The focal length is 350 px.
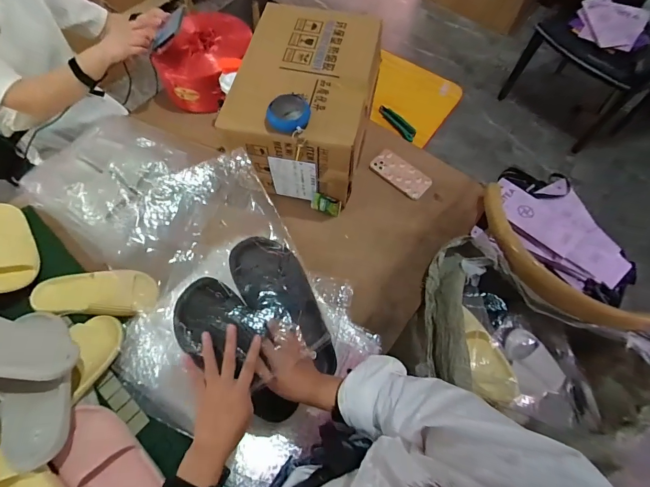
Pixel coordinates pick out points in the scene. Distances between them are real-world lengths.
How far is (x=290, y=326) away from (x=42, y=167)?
819mm

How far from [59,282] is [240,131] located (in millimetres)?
497

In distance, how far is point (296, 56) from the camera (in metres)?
0.761

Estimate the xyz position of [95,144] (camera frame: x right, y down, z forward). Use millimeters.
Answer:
(-575, -249, 891)

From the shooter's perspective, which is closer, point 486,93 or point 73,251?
point 73,251

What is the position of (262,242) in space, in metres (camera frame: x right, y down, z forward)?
(-0.105, -0.002, 0.592)

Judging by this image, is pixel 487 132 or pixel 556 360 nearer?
pixel 556 360

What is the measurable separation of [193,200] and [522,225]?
2.720 feet

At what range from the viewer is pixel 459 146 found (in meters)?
1.602

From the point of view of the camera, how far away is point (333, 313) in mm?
720

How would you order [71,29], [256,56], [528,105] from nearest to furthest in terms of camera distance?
1. [256,56]
2. [71,29]
3. [528,105]

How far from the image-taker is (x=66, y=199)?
0.833 meters

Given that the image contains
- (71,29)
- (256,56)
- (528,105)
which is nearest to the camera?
(256,56)

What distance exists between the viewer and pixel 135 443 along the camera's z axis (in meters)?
0.642

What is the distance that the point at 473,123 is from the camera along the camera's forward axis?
5.067ft

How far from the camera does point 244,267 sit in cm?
56.7

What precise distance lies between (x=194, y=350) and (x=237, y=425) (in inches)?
4.61

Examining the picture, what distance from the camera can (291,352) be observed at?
50.9 cm

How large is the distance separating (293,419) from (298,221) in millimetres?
549

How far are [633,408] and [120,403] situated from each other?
1.038m

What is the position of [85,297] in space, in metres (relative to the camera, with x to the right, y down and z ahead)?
(-0.497, 0.112, 0.737)

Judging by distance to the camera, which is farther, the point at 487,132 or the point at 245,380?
the point at 487,132

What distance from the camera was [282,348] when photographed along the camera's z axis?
51.2 cm
